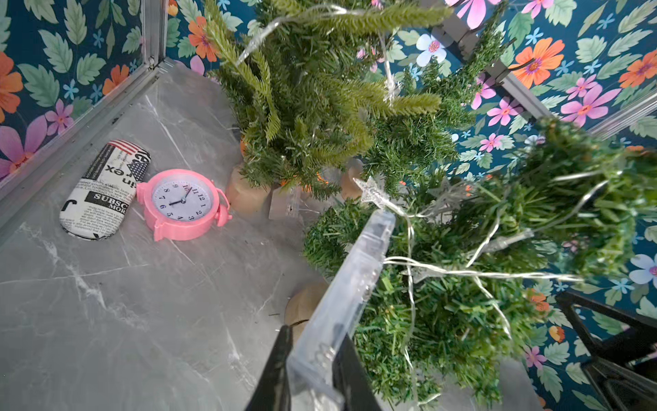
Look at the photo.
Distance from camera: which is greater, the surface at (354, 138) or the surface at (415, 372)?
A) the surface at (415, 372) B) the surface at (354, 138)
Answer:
B
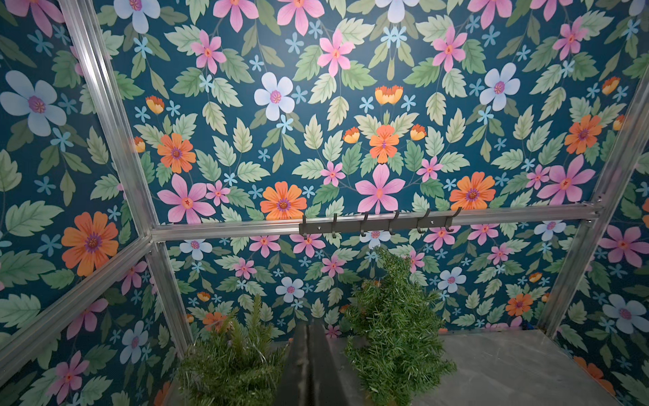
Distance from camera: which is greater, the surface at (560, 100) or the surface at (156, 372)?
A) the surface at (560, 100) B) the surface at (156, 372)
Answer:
B
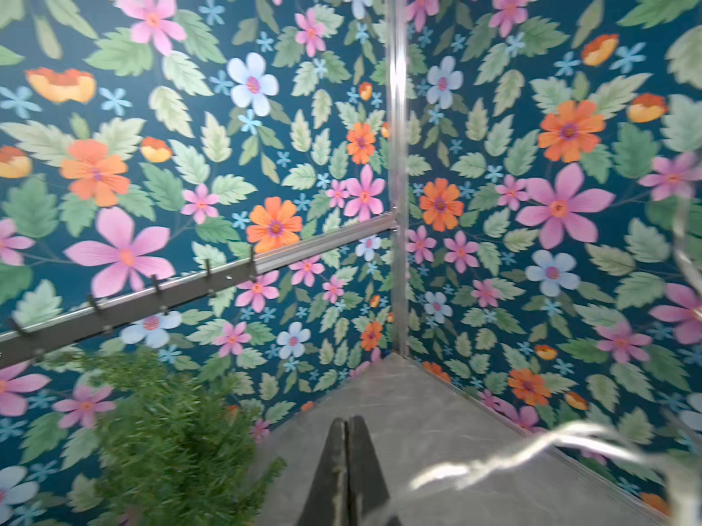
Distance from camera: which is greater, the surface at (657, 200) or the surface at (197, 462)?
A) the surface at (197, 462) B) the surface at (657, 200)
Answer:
B
